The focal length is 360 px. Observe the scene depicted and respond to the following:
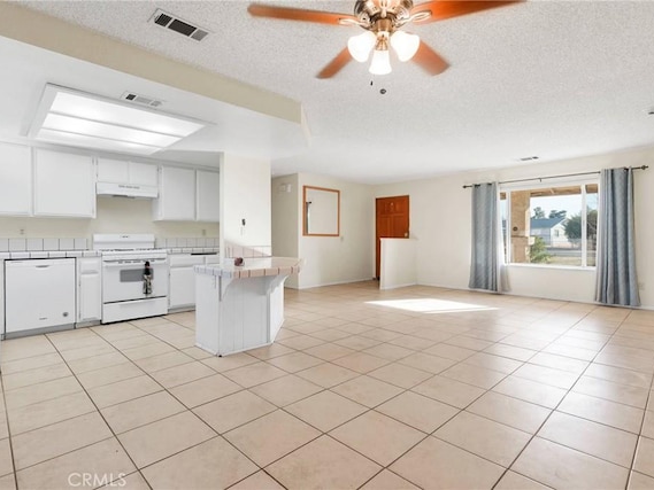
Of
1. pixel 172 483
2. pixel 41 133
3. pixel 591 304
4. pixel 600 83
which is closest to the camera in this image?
pixel 172 483

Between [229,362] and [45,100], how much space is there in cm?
256

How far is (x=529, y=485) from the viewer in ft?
4.97

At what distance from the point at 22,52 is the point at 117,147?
2197mm

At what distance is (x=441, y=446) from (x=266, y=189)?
428 cm

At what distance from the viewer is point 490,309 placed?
5.22 m

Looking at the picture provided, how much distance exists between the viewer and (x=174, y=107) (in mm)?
3069

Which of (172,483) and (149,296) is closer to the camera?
(172,483)

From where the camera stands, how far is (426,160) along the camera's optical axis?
589cm

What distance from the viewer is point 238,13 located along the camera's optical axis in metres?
2.05

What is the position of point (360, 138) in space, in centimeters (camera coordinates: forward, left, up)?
(461, -43, 138)

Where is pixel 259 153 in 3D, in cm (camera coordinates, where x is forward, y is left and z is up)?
(484, 91, 124)

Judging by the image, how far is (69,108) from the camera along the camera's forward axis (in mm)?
2996

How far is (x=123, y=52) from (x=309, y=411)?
2644 mm

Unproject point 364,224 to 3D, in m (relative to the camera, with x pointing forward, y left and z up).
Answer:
(8.64, -0.92, 0.50)

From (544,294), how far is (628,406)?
14.3 feet

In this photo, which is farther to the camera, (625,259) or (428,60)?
(625,259)

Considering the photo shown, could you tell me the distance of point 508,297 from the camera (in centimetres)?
622

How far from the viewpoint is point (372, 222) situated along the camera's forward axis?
8.77 metres

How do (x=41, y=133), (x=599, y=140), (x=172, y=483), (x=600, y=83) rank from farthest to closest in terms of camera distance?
(x=599, y=140) > (x=41, y=133) > (x=600, y=83) > (x=172, y=483)

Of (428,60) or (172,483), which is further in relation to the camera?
(428,60)

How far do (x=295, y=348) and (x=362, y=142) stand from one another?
287cm

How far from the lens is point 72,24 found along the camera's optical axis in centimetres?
218
